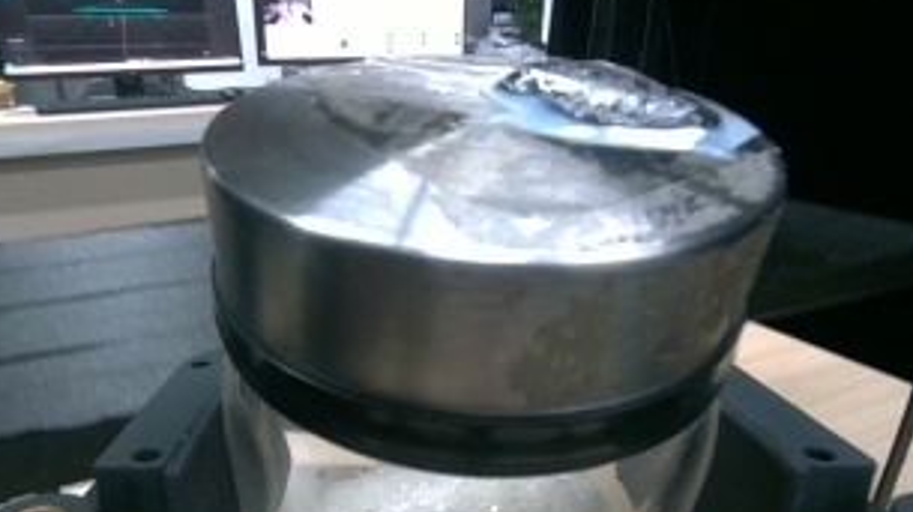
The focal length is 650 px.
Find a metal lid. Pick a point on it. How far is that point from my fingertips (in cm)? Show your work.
Where the fingertips would meet: pixel (449, 383), depth ≈ 11.4 cm
Metal lid: pixel (489, 217), depth ≈ 5.6 cm
Forward = object depth - fingertip depth = 5.6 - 11.4 = -5.8 cm
Right of the fingertips ≈ -0.1 cm
Down from the fingertips ≈ -1.8 cm
Total distance = sqrt(forward^2 + right^2 + down^2) = sqrt((-5.8)^2 + (-0.1)^2 + (-1.8)^2) = 6.1 cm
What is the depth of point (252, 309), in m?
0.062
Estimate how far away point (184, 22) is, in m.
1.827
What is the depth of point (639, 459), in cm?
6.4
